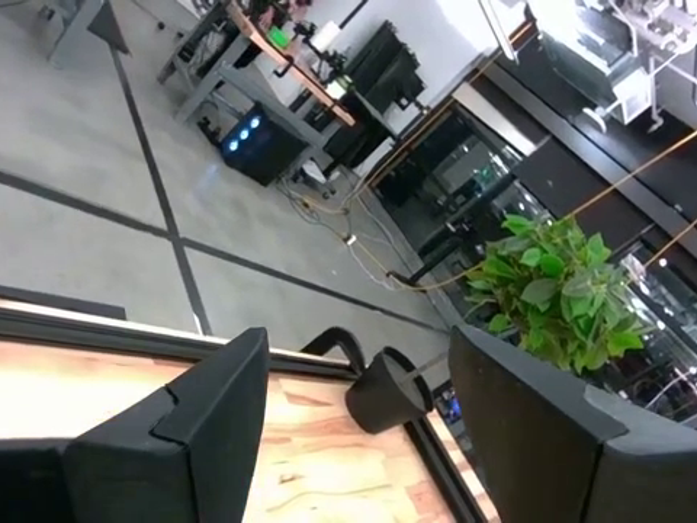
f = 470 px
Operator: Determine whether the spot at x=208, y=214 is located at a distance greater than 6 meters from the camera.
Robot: No
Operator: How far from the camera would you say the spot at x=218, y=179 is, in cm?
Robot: 316.4 centimeters
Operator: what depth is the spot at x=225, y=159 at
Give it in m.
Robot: 3.437 meters
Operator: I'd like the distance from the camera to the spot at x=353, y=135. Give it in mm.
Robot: 4369 millimeters
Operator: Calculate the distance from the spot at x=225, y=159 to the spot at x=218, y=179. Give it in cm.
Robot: 33.8 centimeters
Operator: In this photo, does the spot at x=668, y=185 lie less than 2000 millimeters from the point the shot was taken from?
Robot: No
